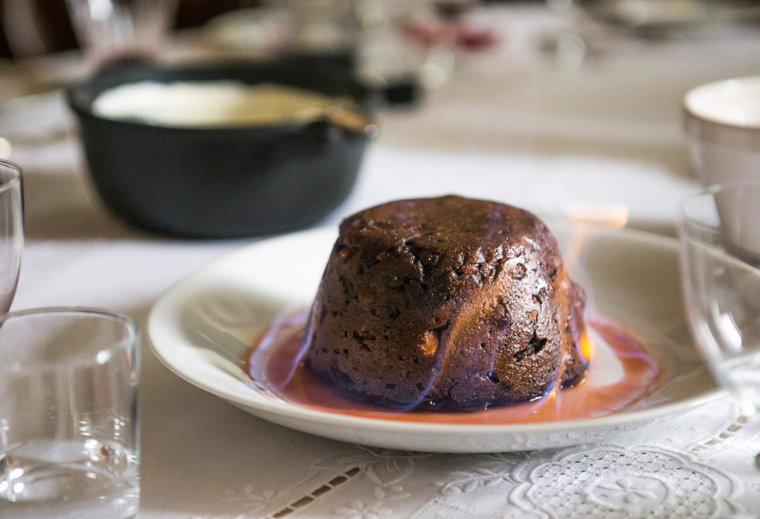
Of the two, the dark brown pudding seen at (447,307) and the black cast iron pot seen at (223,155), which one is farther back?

black cast iron pot

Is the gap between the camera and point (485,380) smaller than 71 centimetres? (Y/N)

Y

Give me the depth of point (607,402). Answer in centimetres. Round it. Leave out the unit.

53

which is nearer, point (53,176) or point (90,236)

point (90,236)

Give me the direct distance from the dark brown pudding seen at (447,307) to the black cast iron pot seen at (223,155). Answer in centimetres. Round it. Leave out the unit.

24

